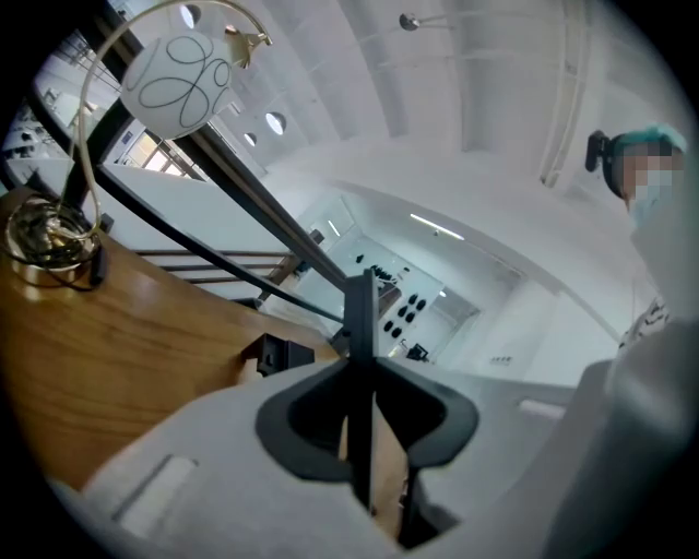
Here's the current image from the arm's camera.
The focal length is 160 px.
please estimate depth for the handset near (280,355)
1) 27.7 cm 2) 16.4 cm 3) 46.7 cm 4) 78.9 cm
1
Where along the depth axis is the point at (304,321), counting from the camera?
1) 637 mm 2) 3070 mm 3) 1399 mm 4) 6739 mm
2
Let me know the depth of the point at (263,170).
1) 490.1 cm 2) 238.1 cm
1
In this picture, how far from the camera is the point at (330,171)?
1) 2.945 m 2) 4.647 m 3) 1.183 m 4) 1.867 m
1
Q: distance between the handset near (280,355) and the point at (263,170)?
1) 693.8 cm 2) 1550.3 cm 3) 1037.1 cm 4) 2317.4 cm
1
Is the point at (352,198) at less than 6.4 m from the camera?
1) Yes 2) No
1
